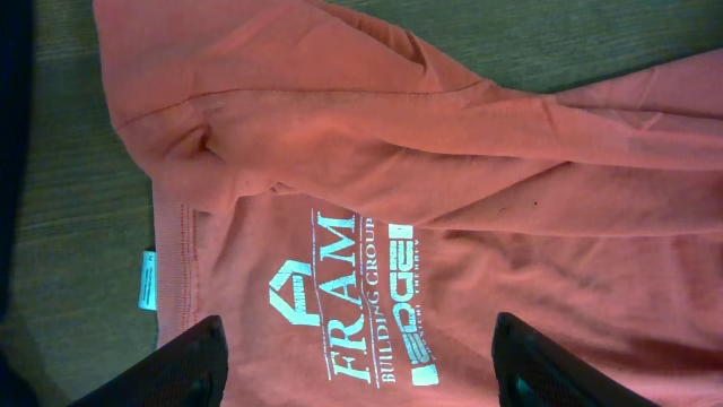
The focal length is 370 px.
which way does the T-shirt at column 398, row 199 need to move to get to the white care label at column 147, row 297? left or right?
left
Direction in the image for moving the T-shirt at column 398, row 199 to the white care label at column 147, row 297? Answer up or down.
down
